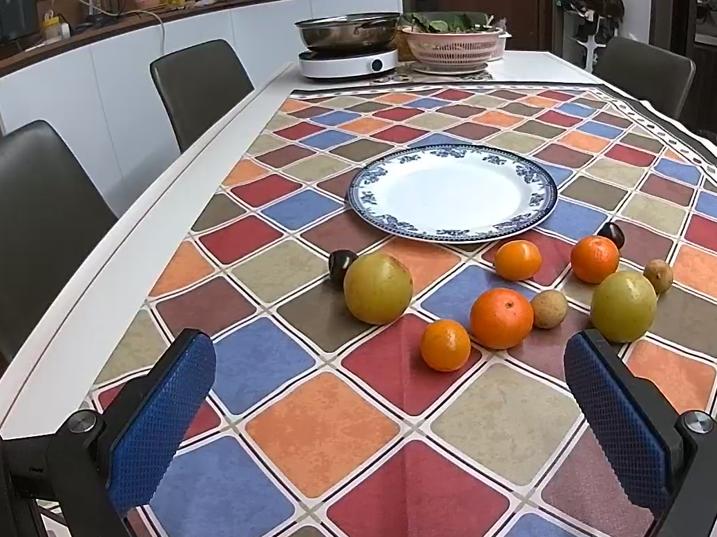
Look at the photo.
- If the yellow-green fruit near (377, 280) were exchanged with the small orange near (499, 311), would the yellow-green fruit near (377, 280) have to travel leftward in the camera's view?
1: no
2: yes
- 1
- Scanning the photo from left to right, which object comes up first: the small orange near (499, 311) or the yellow-green fruit near (377, 280)?
1: the yellow-green fruit
2: the small orange
- 1
